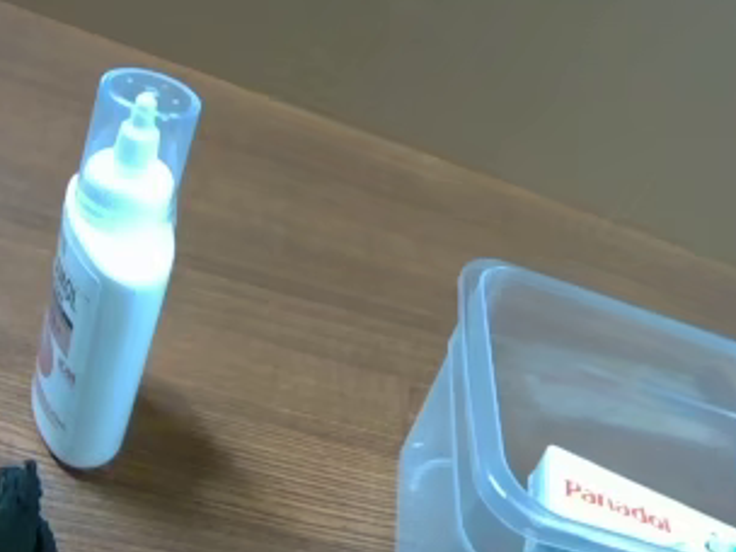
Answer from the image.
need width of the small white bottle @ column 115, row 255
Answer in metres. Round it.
0.04
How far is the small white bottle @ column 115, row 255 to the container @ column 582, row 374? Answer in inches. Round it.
8
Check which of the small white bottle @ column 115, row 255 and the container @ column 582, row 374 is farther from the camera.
container
